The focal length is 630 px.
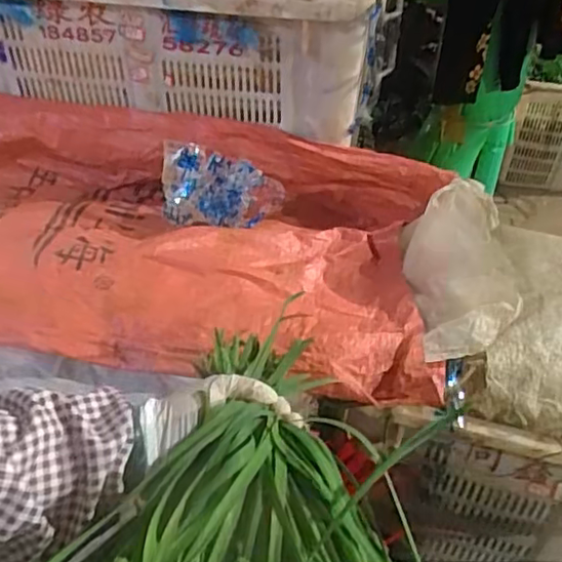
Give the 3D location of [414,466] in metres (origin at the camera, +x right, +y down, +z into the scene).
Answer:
(0.172, 0.234, 0.810)

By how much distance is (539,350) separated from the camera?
748 millimetres

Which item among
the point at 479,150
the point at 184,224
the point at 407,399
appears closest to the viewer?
the point at 407,399

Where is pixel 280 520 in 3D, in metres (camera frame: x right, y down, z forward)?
(0.001, 0.156, 0.429)

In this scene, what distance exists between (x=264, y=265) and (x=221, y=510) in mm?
457

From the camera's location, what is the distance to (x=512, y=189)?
7.138 ft

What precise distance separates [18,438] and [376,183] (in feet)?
2.23

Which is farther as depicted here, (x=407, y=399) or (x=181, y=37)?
(x=181, y=37)

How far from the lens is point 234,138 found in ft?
3.13

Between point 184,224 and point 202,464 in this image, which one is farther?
point 184,224

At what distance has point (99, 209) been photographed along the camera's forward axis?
898mm

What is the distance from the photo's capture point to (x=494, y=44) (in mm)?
1121

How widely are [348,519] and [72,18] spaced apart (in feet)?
2.51

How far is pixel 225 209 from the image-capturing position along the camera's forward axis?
2.925 feet

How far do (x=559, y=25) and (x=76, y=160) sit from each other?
0.86 metres

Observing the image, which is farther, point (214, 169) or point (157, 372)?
point (214, 169)

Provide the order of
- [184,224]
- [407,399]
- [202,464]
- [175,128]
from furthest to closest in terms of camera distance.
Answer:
1. [175,128]
2. [184,224]
3. [407,399]
4. [202,464]

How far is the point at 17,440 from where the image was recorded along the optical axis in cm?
45.2

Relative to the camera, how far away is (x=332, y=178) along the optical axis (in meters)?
0.99

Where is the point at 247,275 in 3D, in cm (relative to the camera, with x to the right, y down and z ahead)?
(-4.0, -0.9, 80.3)

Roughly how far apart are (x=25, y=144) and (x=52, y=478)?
63.0 cm

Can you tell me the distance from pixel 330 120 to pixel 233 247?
0.859 feet

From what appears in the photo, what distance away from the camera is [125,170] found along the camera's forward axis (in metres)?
0.98
